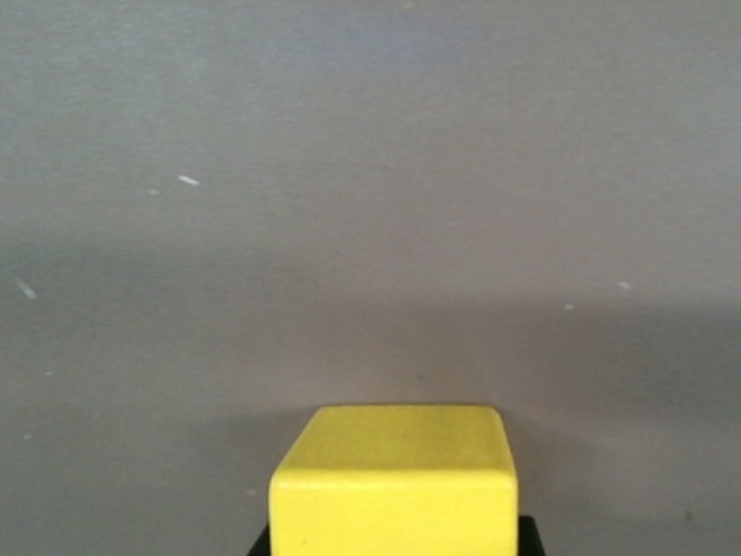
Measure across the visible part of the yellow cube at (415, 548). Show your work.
Real size: about 5.1 cm
Edge pixels: (272, 548), (516, 548)
Apparent size = 516 - 272 = 244 px
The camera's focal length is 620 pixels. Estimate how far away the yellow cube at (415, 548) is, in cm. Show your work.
Distance = focal length * real size / apparent size = 620 * 5.1 / 244 = 13.0 cm
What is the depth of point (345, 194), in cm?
15.7
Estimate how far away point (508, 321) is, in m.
0.163
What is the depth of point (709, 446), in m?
0.169
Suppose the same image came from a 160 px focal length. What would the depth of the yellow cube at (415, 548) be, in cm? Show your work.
Distance = focal length * real size / apparent size = 160 * 5.1 / 244 = 3.3 cm
